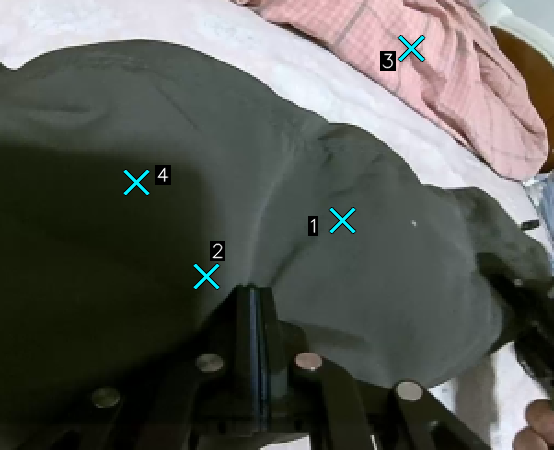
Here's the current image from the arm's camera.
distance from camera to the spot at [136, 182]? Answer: In this image, the depth of the spot at [136, 182] is roughly 10.8 cm.
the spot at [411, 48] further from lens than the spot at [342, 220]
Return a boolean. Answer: true
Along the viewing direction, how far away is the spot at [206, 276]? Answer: From the lens, the spot at [206, 276] is about 11.2 cm away.
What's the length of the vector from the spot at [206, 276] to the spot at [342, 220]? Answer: Between the spot at [206, 276] and the spot at [342, 220], the distance is 7.5 cm.
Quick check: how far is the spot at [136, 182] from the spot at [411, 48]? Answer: The spot at [136, 182] and the spot at [411, 48] are 46.0 cm apart.
